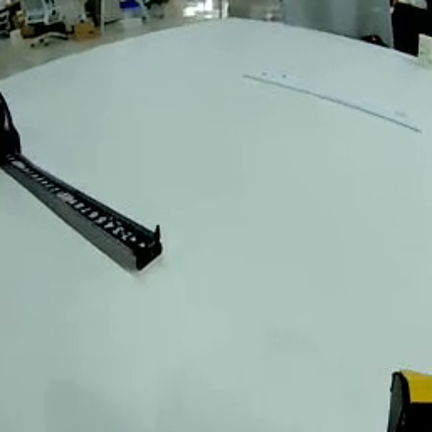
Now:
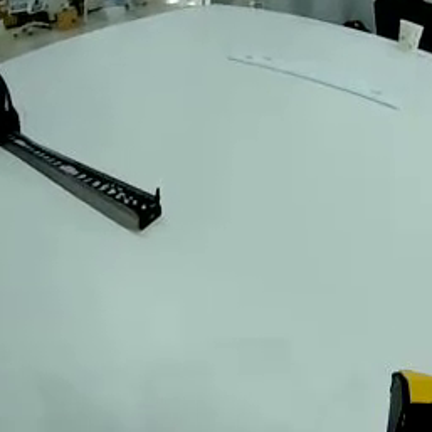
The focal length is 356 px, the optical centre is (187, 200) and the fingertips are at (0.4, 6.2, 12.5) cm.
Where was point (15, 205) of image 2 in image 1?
[10, 234]
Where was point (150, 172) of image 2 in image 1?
[152, 203]
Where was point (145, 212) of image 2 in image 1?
[143, 251]
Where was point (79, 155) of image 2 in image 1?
[78, 182]
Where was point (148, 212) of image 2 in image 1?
[147, 251]
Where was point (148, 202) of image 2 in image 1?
[147, 240]
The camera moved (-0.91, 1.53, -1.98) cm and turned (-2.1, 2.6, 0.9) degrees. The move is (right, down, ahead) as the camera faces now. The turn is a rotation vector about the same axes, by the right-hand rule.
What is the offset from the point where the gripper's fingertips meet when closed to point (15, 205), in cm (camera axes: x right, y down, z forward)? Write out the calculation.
Same point in image 1: (10, 234)
Lens distortion: too large to triangulate
Estimated depth ≈ 27.5 cm
Right of the camera ≈ -14.4 cm
Down from the camera ≈ 0.5 cm
Offset = (right, down, depth) − fingertips = (-14.4, 0.5, 27.5) − (0.4, 6.2, 12.5) = (-14.8, -5.7, 15.0) cm
Is that point where the fingertips would close? no
